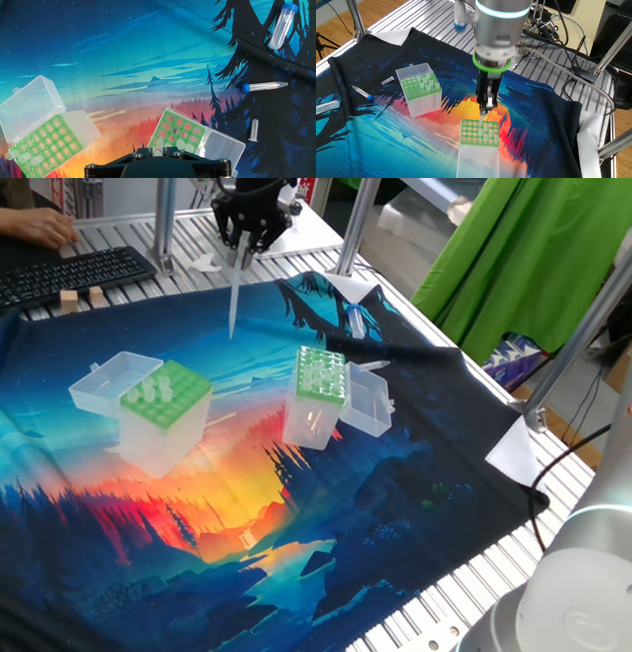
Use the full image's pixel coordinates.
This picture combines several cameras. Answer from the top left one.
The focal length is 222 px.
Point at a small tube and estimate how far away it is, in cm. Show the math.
Pixel: (253, 131)
Edges: (252, 141), (254, 119)
Size in pixels = √((254 - 252)² + (141 - 119)²) = 22 px
Real size ≈ 5.3 cm
Depth = focal length · real size / size in pixels = 222 · 5.3 / 22 = 53.5 cm
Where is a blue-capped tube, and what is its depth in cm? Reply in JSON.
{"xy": [264, 86], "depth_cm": 53.7}
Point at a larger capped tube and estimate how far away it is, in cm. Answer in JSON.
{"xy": [279, 20], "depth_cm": 52.5}
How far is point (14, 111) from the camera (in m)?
0.510
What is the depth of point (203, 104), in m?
0.552
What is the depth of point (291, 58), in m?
0.539
